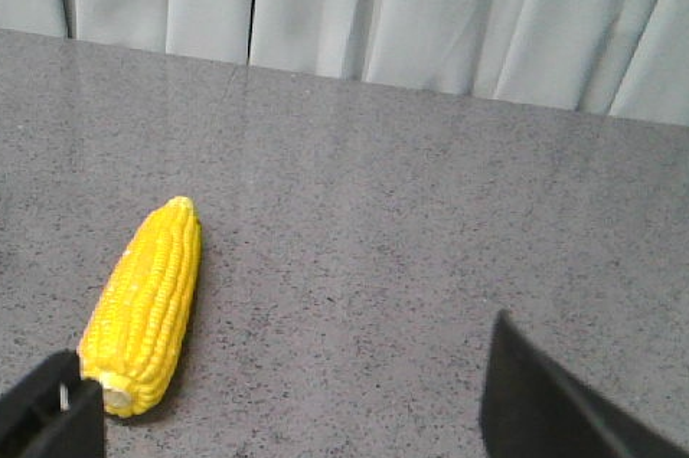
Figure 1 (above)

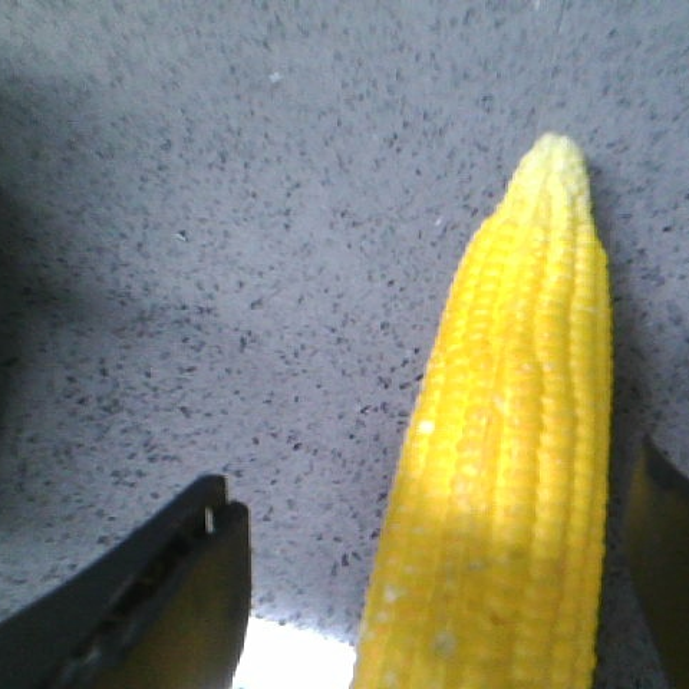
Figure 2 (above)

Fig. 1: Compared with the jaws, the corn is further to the left in the image.
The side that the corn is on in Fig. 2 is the right.
